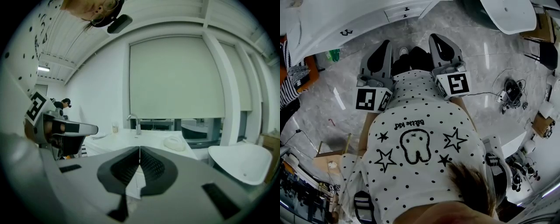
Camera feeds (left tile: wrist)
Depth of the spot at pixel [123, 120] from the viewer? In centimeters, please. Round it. In this image, the depth of the spot at pixel [123, 120] is roughly 97 centimeters.
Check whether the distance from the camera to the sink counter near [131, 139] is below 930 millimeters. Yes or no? yes
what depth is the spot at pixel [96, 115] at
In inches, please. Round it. The distance between the lens and the spot at pixel [96, 115] is 46 inches.
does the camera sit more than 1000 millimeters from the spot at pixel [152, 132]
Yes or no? no
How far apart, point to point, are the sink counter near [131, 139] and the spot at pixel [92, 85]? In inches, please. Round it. Going straight from the sink counter near [131, 139] to the spot at pixel [92, 85] covers 56 inches.
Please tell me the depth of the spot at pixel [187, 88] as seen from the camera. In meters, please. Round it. The camera is separated from the spot at pixel [187, 88] by 0.79 meters.
